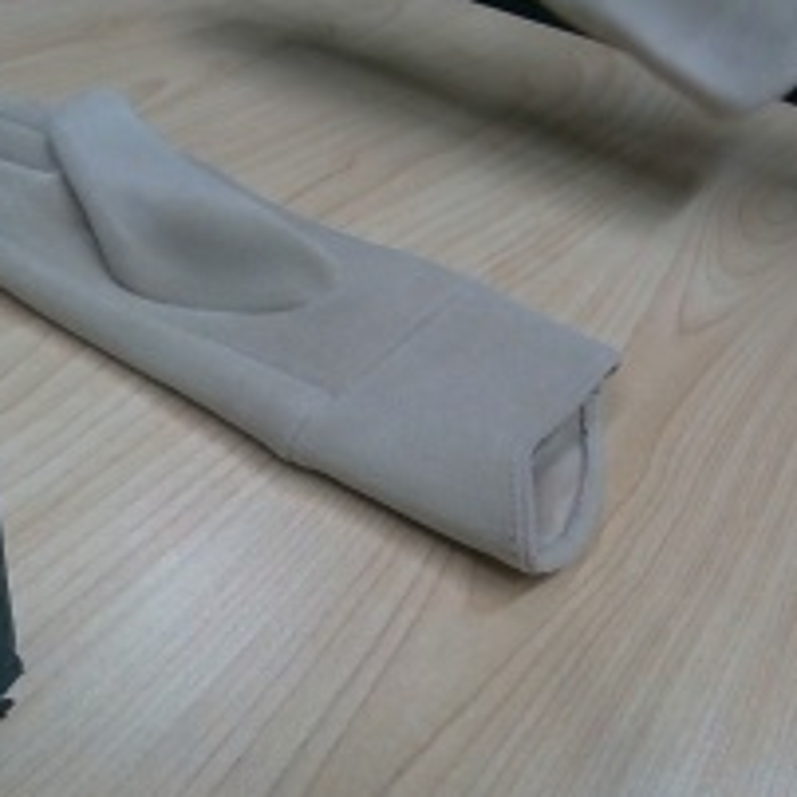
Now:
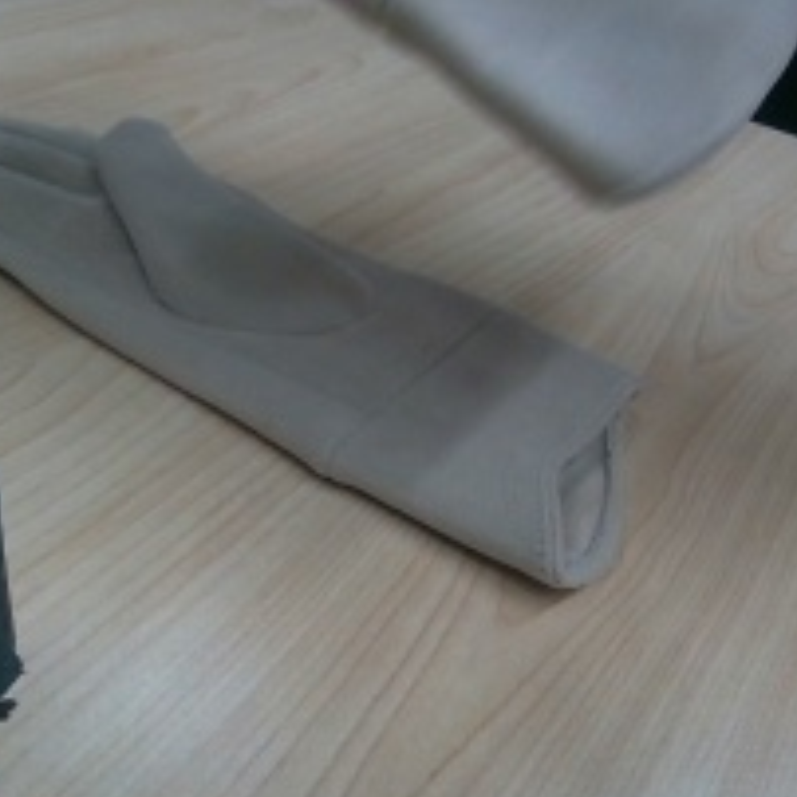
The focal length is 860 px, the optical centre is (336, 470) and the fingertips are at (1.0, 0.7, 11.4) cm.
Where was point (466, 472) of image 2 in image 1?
[436, 452]
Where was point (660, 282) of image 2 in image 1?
[641, 253]
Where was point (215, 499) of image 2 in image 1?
[171, 486]
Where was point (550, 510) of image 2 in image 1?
[523, 492]
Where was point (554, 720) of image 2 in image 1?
[526, 713]
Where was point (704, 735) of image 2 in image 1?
[683, 727]
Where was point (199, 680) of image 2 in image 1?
[151, 678]
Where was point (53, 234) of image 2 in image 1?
[5, 211]
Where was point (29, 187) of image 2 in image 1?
out of view
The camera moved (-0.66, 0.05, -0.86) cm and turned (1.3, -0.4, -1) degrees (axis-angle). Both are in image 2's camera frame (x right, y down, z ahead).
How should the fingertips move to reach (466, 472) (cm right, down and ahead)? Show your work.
In image 1: (436, 452)
Lens distortion: small
Corrected for the turn = (436, 452) rotated by (-1.3, 0.4, 1) degrees = (442, 473)
Shift in x = 442 − 466 = -24 px
Pixels from centre = 442 − 336 = 106 px
Depth = (focal length × move right − pixels from centre × move ahead) / shift = (860 × (-0.66) − 106 × (-0.86)) / (-24) = (-567.6 − (-91.16)) / (-24) = -476.44 / (-24) = 19.9 cm
Right of the camera = (x − centre x) × depth / focal length = (466 − 336) × 19.9 / 860 = 3.0 cm
Down from the camera = (y − centre y) × depth / focal length = (472 − 470) × 19.9 / 860 = 0.0 cm
Offset = (right, down, depth) − fingertips = (3.0, 0.0, 19.9) − (1.0, 0.7, 11.4) = (2.0, -0.7, 8.5) cm
If I closed now, would that point be between the fingertips? no
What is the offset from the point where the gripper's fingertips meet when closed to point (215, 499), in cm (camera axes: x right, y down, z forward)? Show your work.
In image 1: (171, 486)
Lens distortion: small
Corrected for the turn = (171, 486) rotated by (-1.3, 0.4, 1) degrees = (177, 503)
Shift in x = 177 − 215 = -38 px
Pixels from centre = 177 − 336 = -159 px
Depth = (focal length × move right − pixels from centre × move ahead) / shift = (860 × (-0.66) − (-159) × (-0.86)) / (-38) = (-567.6 − 136.74) / (-38) = -704.34 / (-38) = 18.5 cm
Right of the camera = (x − centre x) × depth / focal length = (215 − 336) × 18.5 / 860 = -2.6 cm
Down from the camera = (y − centre y) × depth / focal length = (499 − 470) × 18.5 / 860 = 0.6 cm
Offset = (right, down, depth) − fingertips = (-2.6, 0.6, 18.5) − (1.0, 0.7, 11.4) = (-3.6, -0.1, 7.1) cm
If I closed now, would that point be between the fingertips? no
